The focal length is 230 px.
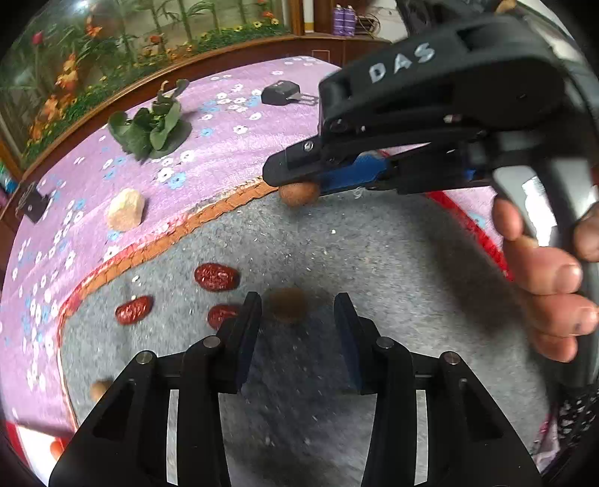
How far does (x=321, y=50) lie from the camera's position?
39.65 inches

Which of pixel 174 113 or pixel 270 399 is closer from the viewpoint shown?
pixel 270 399

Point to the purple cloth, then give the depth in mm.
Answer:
(225, 157), 237 mm

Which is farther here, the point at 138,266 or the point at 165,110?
the point at 165,110

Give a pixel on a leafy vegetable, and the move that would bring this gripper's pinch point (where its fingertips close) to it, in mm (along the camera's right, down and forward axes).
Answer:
(150, 127), offset (-207, -201, 118)

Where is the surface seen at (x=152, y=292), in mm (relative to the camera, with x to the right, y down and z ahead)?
(-112, 37, 151)

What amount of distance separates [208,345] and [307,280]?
0.302 feet

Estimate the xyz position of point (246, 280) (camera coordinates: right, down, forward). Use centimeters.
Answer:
(-3.5, 2.4, 15.7)

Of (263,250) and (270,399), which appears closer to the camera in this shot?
(270,399)

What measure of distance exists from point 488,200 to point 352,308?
0.736 ft

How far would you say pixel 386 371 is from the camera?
6.1 centimetres

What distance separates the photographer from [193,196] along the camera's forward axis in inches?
8.15

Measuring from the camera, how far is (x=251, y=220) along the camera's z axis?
181 mm

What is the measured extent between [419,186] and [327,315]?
0.332 feet

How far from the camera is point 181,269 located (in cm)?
16.1

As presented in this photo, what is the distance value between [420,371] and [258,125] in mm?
309

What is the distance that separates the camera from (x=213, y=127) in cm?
28.4

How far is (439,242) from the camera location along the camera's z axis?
0.165m

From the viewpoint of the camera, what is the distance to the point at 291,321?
5.55 inches
